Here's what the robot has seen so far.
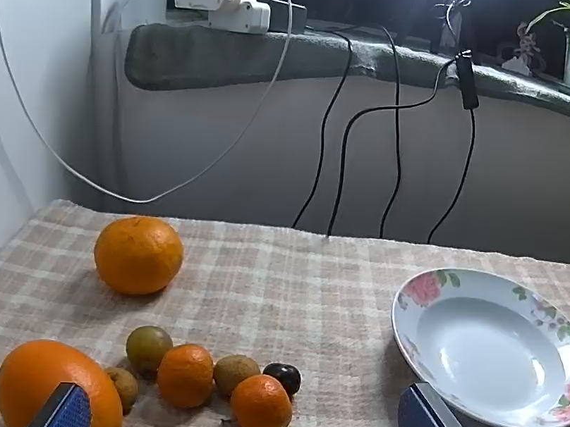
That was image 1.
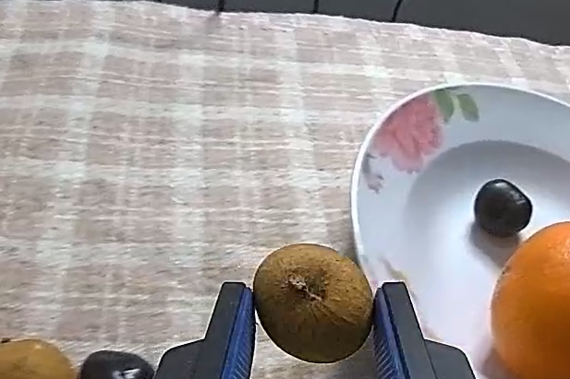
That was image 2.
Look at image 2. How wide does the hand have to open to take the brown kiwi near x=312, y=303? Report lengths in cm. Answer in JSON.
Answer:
{"value_cm": 2.4}
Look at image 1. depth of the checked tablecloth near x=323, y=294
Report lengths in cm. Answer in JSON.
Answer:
{"value_cm": 36.8}
